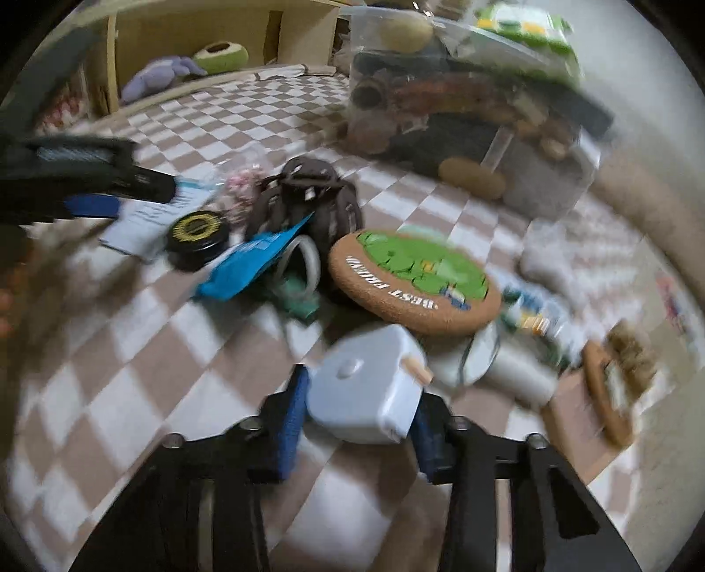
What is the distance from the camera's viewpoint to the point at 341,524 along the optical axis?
0.09 meters

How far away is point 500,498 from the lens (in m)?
0.10

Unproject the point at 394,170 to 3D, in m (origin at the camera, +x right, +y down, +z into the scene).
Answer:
(0.046, -0.158, 0.296)

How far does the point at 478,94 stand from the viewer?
7.92 inches

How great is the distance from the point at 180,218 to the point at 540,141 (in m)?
0.36

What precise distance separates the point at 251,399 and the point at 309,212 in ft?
0.38

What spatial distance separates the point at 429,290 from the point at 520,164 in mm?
255

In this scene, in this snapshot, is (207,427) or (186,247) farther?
(186,247)

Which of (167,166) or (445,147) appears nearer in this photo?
(167,166)

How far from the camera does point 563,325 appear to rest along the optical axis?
14.4cm

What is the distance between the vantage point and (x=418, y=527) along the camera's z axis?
87 mm

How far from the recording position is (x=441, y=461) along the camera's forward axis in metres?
0.07

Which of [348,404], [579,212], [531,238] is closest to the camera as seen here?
[348,404]

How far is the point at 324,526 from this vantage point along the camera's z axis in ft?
0.27

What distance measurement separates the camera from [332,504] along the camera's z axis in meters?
0.09

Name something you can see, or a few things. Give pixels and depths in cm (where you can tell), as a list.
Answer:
- clear plastic container (475, 101)
- blue packet (255, 260): 11.8 cm
- cork coaster (414, 276): 12.7 cm
- wooden brush (617, 383)
- white square box (370, 383): 9.3 cm
- black tin (198, 233): 15.1 cm

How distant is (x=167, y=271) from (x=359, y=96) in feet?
0.93

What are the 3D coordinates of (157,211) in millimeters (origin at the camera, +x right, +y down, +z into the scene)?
(-167, -78, 176)
